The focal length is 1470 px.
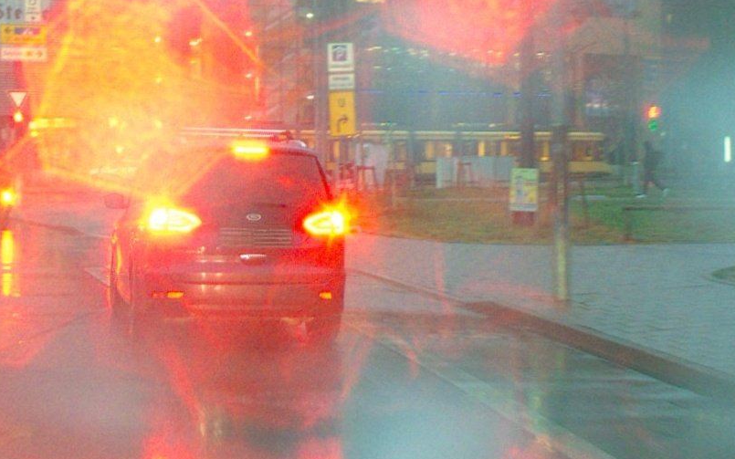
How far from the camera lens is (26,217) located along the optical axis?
5252 cm

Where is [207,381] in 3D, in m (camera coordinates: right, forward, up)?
(-1.28, 11.86, -1.16)

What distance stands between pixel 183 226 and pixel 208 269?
1.28 ft

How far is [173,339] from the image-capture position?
11.8 m

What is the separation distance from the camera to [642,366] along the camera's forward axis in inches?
469

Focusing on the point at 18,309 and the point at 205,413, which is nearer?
the point at 205,413

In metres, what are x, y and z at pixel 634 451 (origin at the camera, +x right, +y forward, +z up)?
(1.48, 8.22, -1.17)

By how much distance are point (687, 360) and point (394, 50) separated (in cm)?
1983

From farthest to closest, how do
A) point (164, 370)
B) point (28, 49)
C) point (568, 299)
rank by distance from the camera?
1. point (28, 49)
2. point (568, 299)
3. point (164, 370)

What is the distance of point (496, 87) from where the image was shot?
30.7 metres

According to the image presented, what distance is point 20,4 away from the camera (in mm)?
51969

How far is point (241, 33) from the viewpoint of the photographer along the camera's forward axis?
30442mm

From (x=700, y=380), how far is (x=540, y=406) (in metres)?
2.05

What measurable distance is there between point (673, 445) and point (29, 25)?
46.6 m

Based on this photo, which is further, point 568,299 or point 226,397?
point 568,299

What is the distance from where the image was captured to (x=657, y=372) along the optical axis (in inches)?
456

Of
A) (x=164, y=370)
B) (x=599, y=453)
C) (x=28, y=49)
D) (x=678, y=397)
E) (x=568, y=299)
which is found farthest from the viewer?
(x=28, y=49)

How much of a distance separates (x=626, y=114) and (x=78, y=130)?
25.8m

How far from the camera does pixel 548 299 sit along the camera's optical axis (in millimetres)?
15718

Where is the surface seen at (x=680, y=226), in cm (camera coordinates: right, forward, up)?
(626, 2946, 5)

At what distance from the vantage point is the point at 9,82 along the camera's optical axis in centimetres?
5216

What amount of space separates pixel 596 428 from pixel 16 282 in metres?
45.4

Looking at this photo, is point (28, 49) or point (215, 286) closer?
point (215, 286)
